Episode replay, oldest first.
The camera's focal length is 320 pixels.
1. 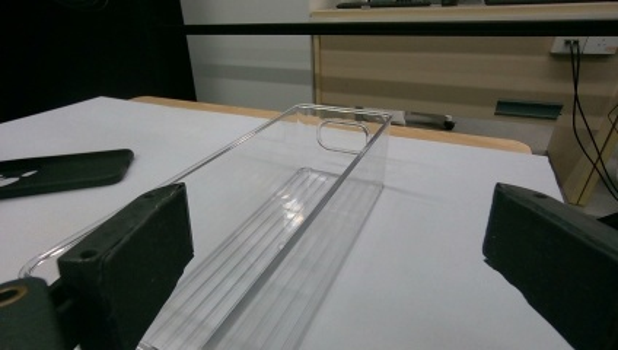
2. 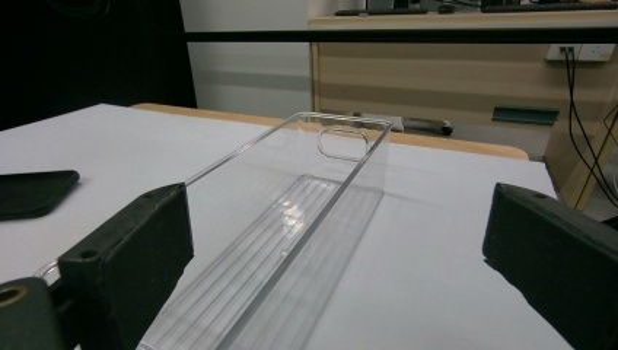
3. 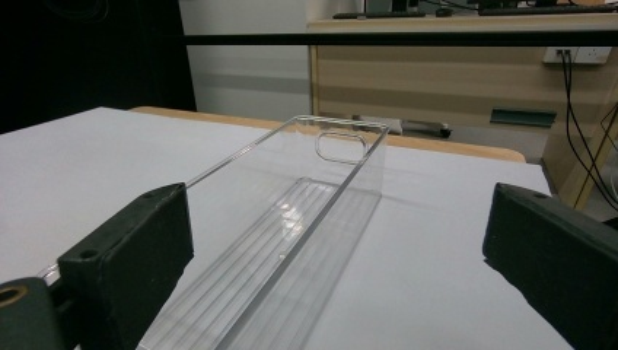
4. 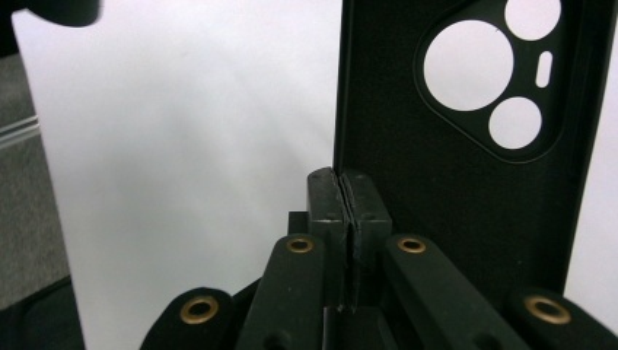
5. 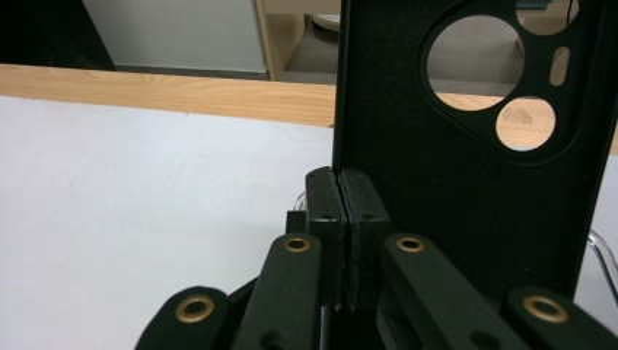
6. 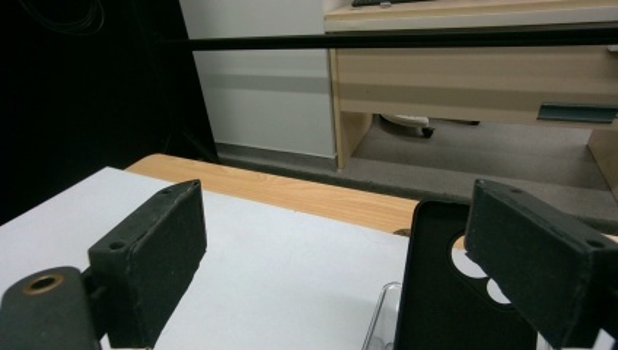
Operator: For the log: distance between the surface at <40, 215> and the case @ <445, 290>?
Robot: around 57 cm
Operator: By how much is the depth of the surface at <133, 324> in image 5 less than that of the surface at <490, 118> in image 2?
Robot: 115 cm
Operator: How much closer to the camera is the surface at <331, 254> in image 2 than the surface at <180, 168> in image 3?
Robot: 21 cm
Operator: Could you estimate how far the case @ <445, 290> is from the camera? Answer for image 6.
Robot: around 21 cm
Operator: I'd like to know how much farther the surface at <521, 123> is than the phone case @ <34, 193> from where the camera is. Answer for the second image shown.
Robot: around 93 cm
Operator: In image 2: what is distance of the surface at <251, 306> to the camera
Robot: around 11 cm
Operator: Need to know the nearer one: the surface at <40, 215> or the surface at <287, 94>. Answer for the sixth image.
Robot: the surface at <40, 215>
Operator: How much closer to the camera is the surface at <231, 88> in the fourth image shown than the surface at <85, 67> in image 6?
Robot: 99 cm
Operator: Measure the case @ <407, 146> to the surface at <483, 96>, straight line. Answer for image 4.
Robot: around 17 cm
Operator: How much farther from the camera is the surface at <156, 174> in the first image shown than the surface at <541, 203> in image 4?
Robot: 24 cm
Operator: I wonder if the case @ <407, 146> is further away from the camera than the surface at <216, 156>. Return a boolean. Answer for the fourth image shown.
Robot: false
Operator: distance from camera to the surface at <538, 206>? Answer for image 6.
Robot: around 8 cm
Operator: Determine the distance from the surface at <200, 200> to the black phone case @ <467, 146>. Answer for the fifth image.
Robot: around 17 cm
